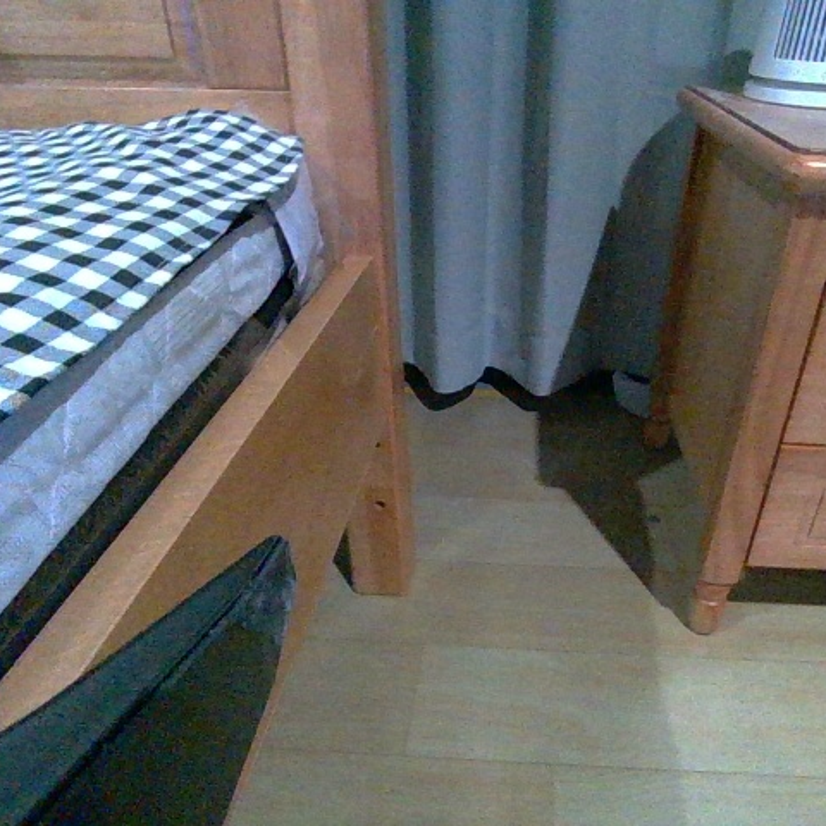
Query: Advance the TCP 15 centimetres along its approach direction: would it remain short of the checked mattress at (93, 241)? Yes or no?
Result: Yes.
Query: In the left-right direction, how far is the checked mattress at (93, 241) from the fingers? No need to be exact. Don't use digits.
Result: Left: nineteen centimetres.
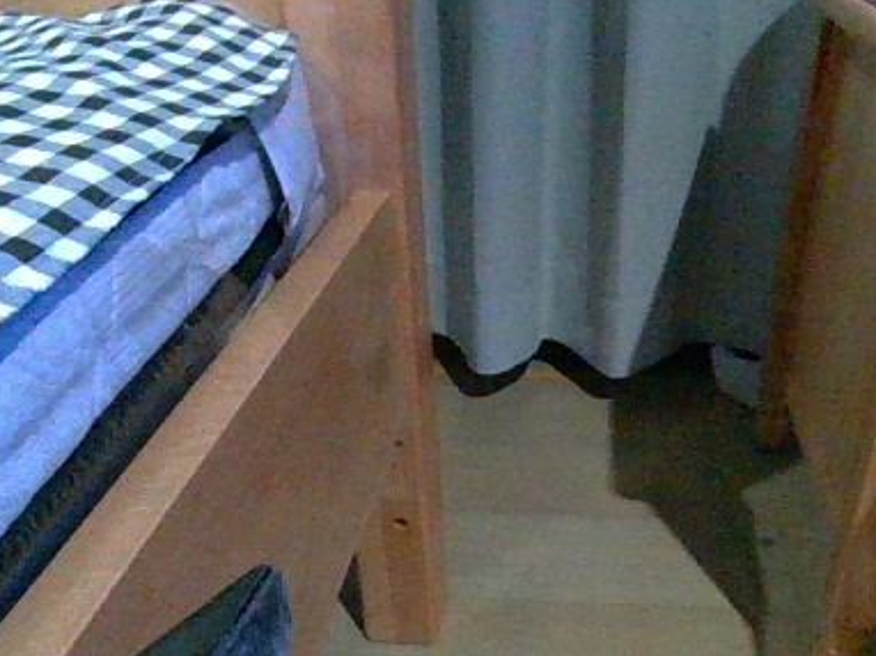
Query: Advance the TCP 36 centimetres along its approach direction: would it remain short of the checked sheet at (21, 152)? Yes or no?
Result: No.
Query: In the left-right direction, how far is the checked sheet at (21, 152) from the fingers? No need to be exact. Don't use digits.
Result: Left: nineteen centimetres.
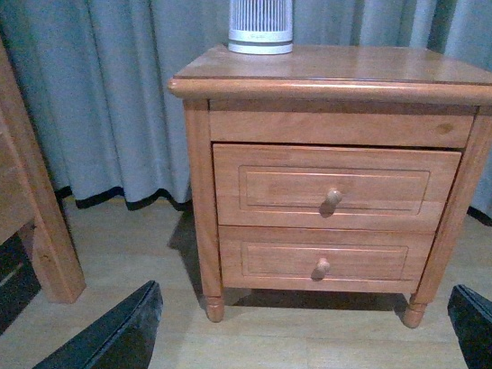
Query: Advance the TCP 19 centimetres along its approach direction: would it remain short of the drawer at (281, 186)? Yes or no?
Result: Yes.
